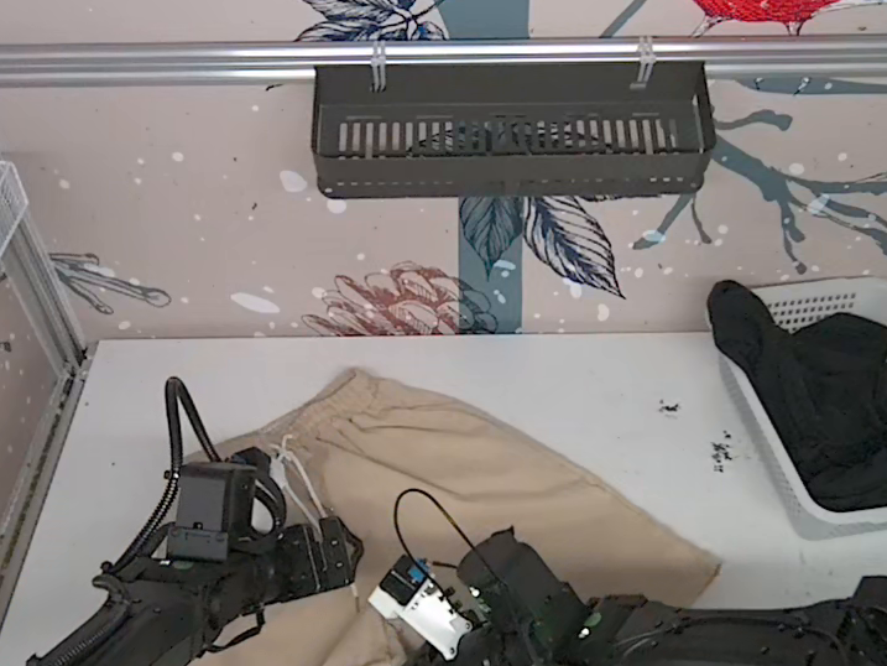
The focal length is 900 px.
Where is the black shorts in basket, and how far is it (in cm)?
(834, 389), 110.0 cm
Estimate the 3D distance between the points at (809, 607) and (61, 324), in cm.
102.4
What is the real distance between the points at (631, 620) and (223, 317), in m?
0.775
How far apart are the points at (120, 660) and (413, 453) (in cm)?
59.3
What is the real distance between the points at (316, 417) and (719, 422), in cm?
50.7
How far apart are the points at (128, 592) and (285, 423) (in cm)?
51.1
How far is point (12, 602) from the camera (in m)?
0.987
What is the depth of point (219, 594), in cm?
66.9
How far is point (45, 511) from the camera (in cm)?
106.4
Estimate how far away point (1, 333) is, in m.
1.119
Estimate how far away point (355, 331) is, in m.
1.257
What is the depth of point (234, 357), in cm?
122.5
